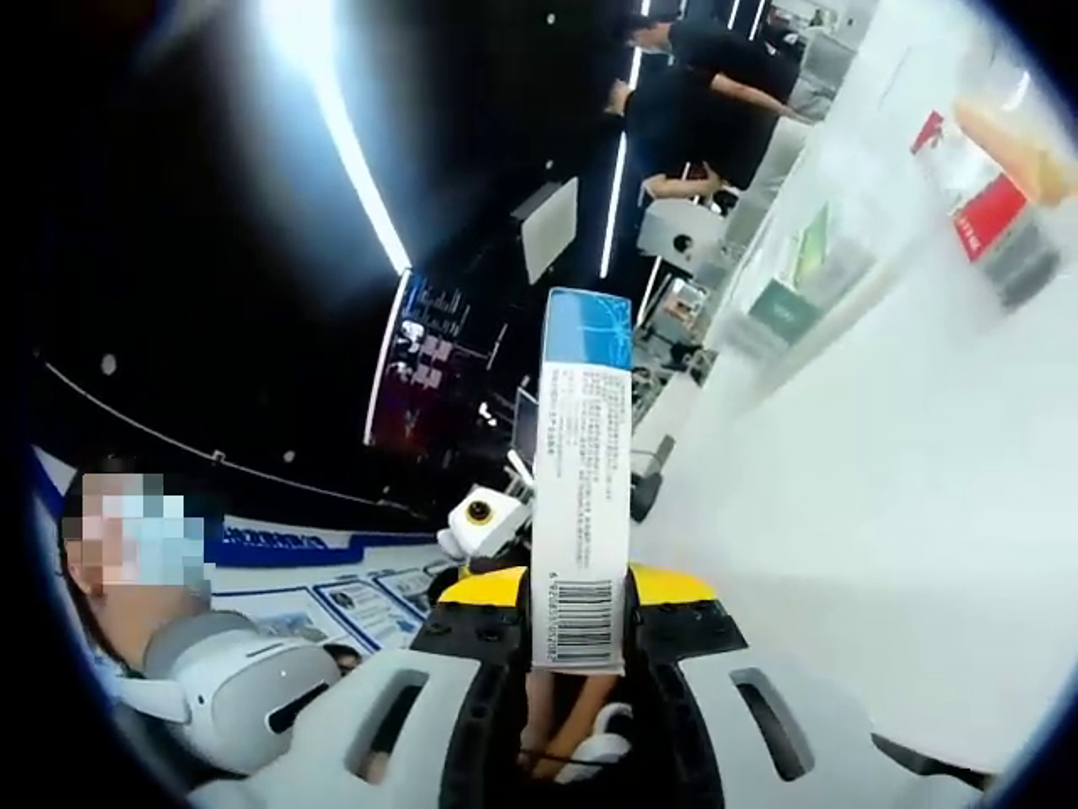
Would you mind estimating how wide the box located at x=583, y=487 is in meters?
0.03 m
Need depth of the box located at x=583, y=487 from the camera. (in meters)
0.11 m
